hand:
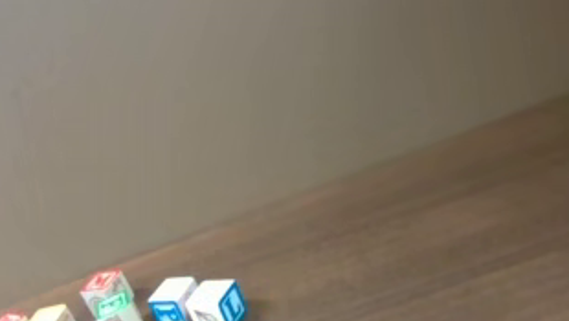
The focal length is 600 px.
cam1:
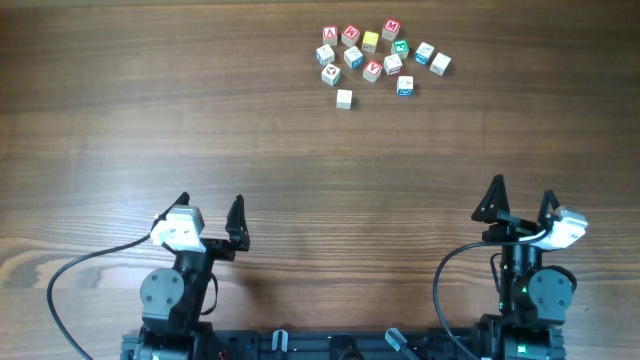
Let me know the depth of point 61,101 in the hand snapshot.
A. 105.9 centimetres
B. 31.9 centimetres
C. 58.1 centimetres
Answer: C.
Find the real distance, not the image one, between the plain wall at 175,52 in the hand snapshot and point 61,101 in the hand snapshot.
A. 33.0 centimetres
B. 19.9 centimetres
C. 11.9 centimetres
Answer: C.
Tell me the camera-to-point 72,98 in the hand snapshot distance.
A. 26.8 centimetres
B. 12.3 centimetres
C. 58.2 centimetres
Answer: C.
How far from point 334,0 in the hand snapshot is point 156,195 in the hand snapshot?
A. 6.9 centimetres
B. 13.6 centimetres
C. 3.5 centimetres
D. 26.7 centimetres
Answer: D.
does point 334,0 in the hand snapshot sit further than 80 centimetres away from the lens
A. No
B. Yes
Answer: A.
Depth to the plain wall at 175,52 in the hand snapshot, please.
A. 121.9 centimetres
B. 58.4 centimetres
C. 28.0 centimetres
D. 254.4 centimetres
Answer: B.
